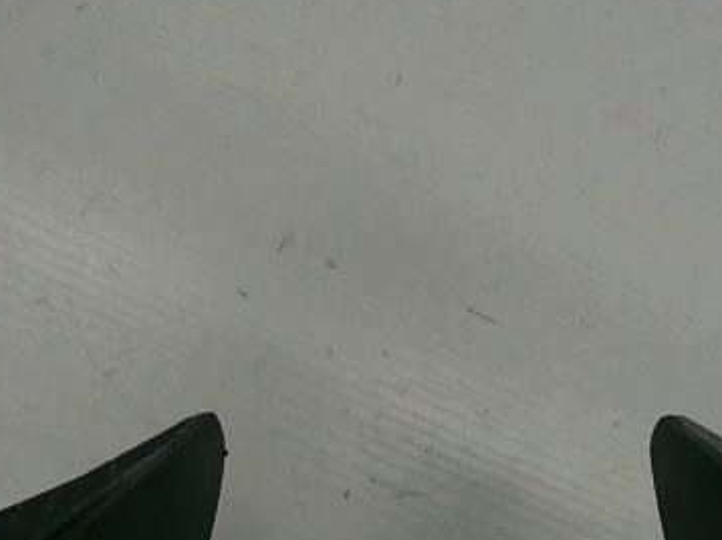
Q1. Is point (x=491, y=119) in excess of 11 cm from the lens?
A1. yep

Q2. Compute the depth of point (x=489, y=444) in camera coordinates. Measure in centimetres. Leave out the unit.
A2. 22.6

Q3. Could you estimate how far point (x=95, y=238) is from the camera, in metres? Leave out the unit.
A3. 0.243

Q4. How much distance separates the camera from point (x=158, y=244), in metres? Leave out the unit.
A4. 0.243

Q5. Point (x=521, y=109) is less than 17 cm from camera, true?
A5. nope

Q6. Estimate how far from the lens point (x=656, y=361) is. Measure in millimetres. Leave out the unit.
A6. 234

